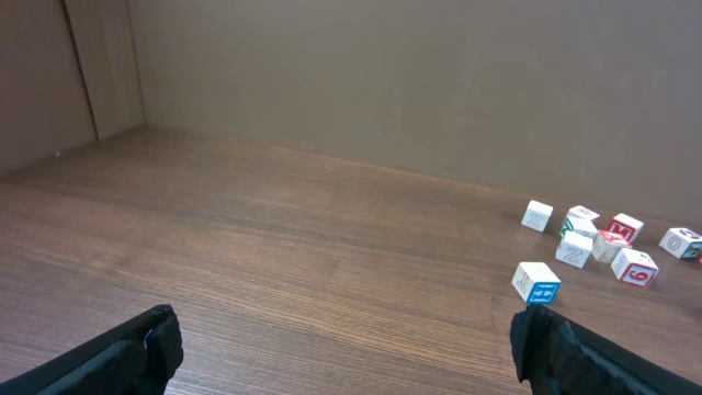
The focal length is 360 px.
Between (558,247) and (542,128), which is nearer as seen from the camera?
(558,247)

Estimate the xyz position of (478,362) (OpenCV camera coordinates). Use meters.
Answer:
(0.106, 0.138, 0.297)

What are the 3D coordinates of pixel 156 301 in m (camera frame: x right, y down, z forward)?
(-0.175, 0.092, 0.316)

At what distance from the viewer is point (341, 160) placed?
64.5cm

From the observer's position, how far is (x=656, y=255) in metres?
0.481

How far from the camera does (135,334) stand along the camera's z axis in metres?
0.077

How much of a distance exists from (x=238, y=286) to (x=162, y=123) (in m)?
0.496

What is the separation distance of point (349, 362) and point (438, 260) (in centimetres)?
17.7

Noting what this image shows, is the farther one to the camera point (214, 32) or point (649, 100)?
point (214, 32)

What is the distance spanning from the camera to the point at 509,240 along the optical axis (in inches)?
18.50

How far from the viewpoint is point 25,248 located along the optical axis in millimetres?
357

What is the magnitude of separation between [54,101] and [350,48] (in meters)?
0.450

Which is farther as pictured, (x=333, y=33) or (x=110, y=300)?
(x=333, y=33)

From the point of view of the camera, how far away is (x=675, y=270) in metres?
0.451

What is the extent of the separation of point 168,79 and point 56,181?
0.884 feet

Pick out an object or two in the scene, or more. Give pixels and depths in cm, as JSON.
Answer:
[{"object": "blue cube", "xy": [536, 281], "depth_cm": 35.5}]

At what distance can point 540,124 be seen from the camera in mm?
547

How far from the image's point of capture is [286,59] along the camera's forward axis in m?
0.588
